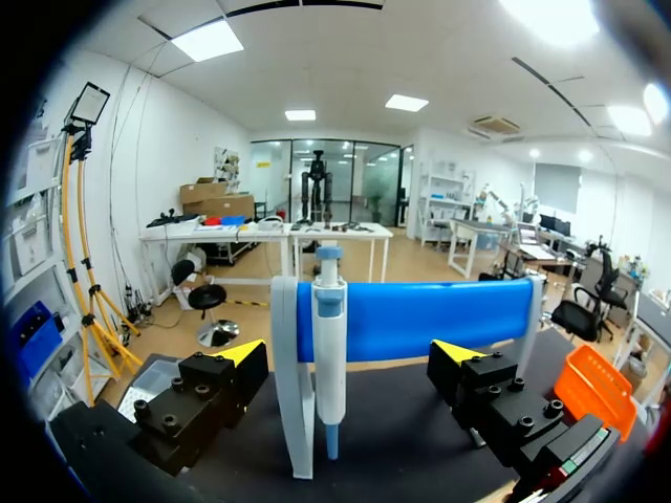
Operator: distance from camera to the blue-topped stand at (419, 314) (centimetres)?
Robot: Approximately 18.2 cm.
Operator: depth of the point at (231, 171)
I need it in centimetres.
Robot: About 389.0 cm from the camera.
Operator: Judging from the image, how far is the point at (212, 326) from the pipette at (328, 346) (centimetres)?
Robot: I get 178.4 cm.
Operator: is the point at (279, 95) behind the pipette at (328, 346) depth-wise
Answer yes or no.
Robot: Yes.
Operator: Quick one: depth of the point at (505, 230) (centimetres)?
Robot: The point at (505, 230) sits about 258.0 cm away.
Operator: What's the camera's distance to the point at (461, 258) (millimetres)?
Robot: It's about 3672 mm away.
